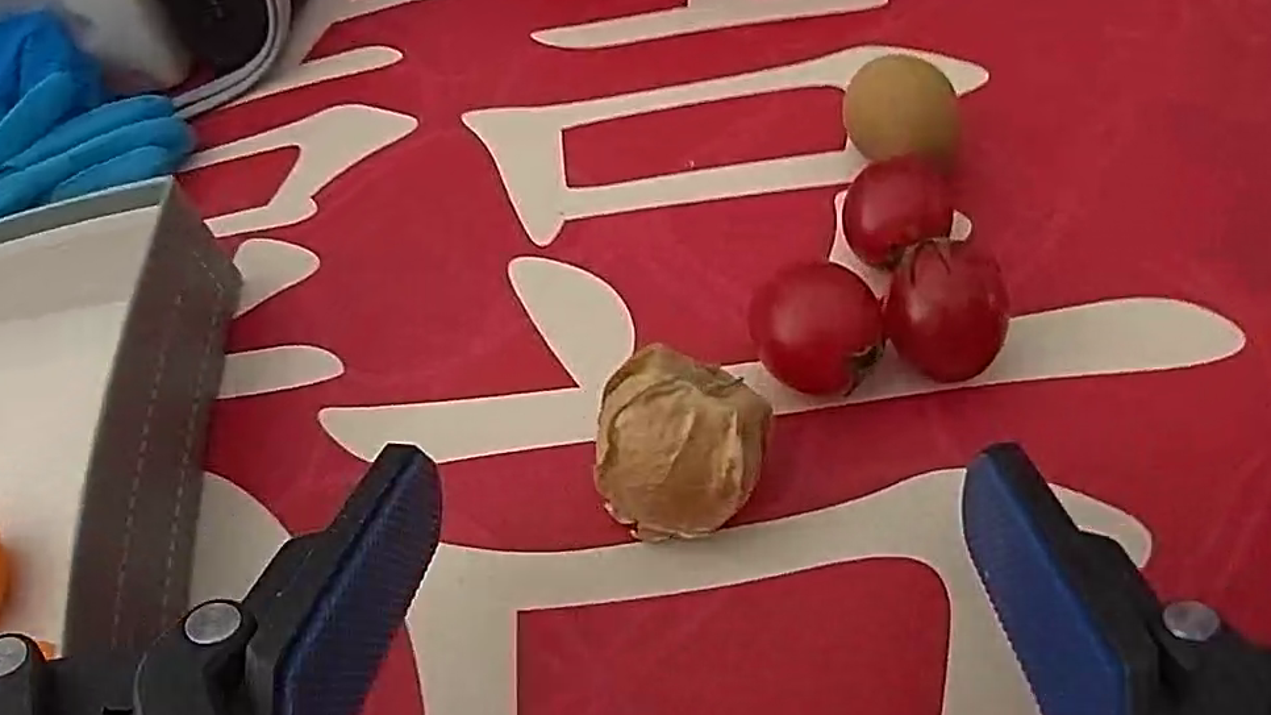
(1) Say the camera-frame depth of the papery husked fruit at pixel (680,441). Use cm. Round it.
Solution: 12 centimeters
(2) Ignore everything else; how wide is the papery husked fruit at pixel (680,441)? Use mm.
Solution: 25 millimeters
